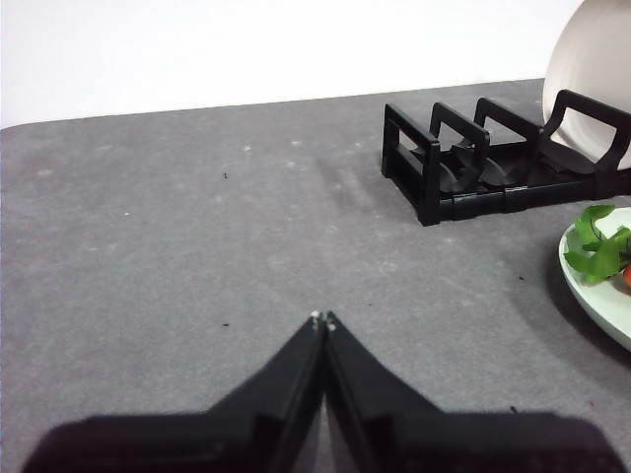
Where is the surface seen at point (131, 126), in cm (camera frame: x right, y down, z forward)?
(-27.5, -15.9, 64.7)

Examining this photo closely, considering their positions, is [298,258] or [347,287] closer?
[347,287]

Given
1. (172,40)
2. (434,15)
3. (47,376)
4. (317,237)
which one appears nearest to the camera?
(47,376)

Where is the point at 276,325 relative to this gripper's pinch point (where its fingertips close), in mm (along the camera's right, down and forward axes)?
(-31, 33, 170)

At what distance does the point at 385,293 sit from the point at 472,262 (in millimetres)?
81

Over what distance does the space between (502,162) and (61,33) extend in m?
0.61

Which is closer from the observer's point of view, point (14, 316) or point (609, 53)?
point (14, 316)

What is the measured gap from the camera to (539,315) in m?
0.30

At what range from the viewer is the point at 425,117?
66.6 cm

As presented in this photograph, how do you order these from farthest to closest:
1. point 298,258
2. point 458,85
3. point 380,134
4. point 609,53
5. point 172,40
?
point 458,85, point 172,40, point 380,134, point 609,53, point 298,258

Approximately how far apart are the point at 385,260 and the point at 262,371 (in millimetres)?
275

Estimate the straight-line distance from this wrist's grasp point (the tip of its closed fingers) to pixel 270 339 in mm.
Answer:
169

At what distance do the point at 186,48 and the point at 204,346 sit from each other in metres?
0.54

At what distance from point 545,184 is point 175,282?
341 mm

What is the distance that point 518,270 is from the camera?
0.35 metres

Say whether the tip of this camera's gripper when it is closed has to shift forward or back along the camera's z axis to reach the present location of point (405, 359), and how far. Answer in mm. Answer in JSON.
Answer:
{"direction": "forward", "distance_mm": 144}

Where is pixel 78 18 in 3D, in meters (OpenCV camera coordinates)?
(-0.338, -0.303, 0.620)

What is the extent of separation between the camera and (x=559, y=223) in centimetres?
40.3

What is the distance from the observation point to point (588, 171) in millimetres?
441

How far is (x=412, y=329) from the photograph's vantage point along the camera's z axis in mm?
297

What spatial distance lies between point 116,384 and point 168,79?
546 millimetres

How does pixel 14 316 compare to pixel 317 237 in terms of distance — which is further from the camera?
pixel 317 237

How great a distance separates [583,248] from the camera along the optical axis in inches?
12.49

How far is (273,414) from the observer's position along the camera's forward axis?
0.08 meters

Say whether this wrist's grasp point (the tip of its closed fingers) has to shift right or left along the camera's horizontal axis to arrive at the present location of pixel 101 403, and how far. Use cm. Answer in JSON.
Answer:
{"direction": "left", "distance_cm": 12.6}

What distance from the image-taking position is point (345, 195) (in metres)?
0.46

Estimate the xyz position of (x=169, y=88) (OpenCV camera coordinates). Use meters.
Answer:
(-0.237, -0.230, 0.694)
